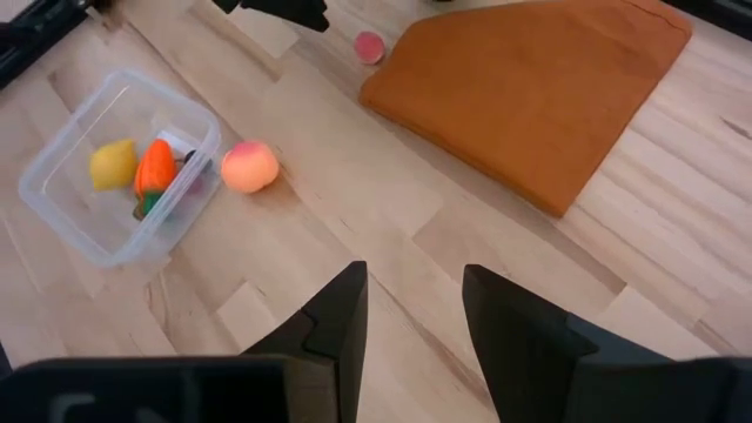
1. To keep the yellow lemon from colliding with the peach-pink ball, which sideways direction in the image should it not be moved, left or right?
right
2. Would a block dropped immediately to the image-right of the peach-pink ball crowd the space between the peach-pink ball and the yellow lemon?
no
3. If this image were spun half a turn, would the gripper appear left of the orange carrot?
yes
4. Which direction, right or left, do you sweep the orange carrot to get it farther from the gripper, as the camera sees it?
left
